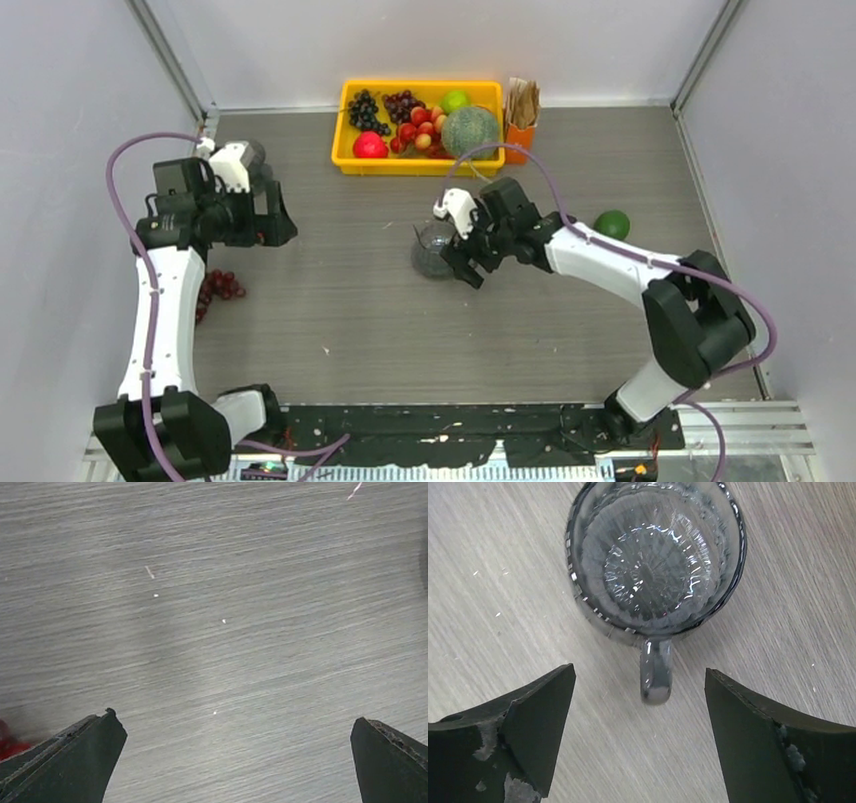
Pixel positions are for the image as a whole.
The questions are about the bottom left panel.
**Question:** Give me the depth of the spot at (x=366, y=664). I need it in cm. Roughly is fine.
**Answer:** The spot at (x=366, y=664) appears at a camera distance of 36 cm.

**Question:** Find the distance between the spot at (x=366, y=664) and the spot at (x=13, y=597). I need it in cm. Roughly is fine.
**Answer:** Between the spot at (x=366, y=664) and the spot at (x=13, y=597), the distance is 28 cm.

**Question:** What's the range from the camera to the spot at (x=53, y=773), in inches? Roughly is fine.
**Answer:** The camera is separated from the spot at (x=53, y=773) by 4 in.

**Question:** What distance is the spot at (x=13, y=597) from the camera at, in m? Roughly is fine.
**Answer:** Relative to the camera, the spot at (x=13, y=597) sits at a depth of 0.31 m.

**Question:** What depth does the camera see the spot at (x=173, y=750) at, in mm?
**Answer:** From the viewpoint of this photo, the spot at (x=173, y=750) is 332 mm away.

